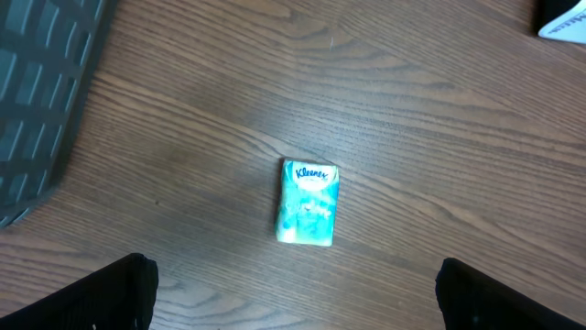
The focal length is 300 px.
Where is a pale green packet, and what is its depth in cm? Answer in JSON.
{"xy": [309, 180], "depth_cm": 26.8}
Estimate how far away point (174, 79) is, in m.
0.275
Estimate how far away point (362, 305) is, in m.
0.311
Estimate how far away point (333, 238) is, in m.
0.303
